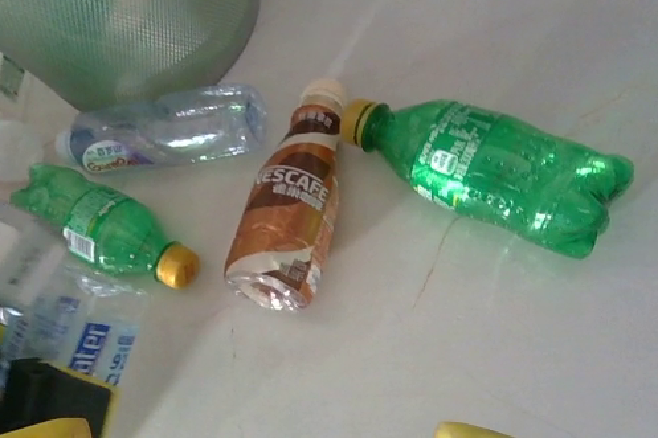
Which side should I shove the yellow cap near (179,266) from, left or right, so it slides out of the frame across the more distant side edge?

left

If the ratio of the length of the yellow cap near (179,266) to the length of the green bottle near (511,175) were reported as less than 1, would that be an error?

no

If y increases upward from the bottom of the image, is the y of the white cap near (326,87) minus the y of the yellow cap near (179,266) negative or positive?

positive

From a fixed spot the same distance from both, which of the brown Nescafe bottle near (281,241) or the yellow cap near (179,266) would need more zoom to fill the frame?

the yellow cap

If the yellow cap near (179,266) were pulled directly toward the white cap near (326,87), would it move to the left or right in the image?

right

